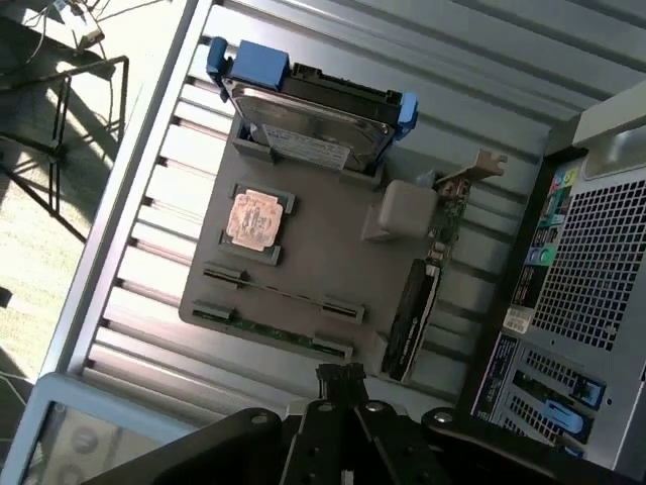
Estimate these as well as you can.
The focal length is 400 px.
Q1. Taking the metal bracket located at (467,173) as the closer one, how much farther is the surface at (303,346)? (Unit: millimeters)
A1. From the camera, the surface at (303,346) is more distant than the metal bracket located at (467,173) by 83 millimetres.

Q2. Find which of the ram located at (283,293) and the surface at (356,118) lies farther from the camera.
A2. Of the ram located at (283,293) and the surface at (356,118), the more distant from the viewpoint is the ram located at (283,293).

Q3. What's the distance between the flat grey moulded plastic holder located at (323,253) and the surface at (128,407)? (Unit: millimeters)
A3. In the real scene, the flat grey moulded plastic holder located at (323,253) and the surface at (128,407) are separated by 211 millimetres, point to point.

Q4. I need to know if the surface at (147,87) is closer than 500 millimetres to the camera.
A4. yes

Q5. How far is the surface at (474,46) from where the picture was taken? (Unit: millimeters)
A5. The depth of the surface at (474,46) is 373 millimetres.

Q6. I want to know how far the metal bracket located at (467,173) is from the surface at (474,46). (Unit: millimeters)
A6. The distance separating the metal bracket located at (467,173) and the surface at (474,46) is roughly 182 millimetres.

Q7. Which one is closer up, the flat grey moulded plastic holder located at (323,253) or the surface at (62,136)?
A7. The flat grey moulded plastic holder located at (323,253) and the surface at (62,136) differ in depth, and the closer of them is the flat grey moulded plastic holder located at (323,253).

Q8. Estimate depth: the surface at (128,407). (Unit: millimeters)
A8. Looking through the camera, the surface at (128,407) is about 331 millimetres away.

